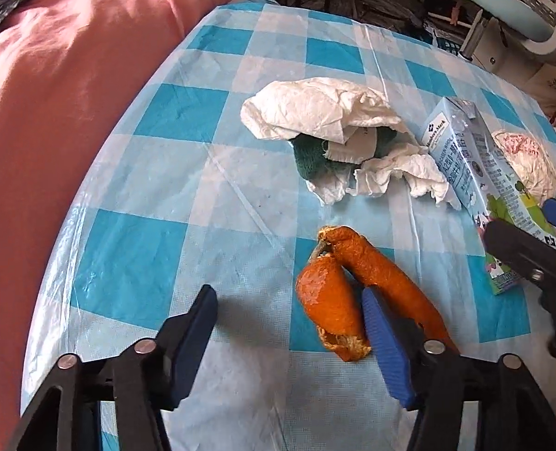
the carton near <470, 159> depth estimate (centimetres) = 13.6
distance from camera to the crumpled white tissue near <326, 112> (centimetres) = 13.6
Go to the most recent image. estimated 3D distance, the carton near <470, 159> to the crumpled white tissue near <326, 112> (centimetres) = 8.9
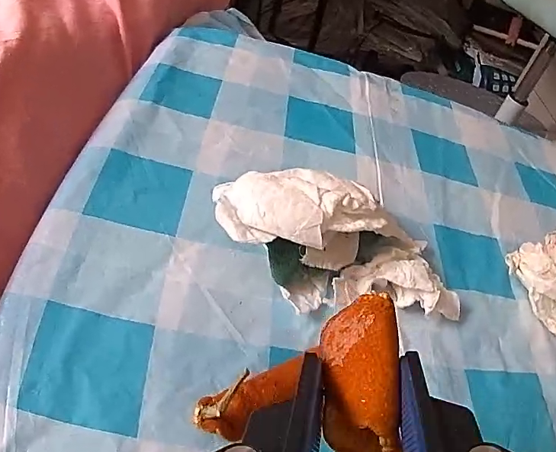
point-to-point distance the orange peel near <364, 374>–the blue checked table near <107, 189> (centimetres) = 20.3
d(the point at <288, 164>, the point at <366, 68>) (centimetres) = 119.2
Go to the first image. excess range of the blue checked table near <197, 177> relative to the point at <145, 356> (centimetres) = 8.7
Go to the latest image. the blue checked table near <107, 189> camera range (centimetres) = 26.3
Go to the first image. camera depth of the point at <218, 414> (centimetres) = 10.0
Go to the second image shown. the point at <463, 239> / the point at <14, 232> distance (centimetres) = 28.7
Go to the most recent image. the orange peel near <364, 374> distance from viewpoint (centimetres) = 11.2
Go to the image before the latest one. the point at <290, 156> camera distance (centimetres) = 16.9
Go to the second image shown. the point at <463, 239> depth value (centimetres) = 31.2
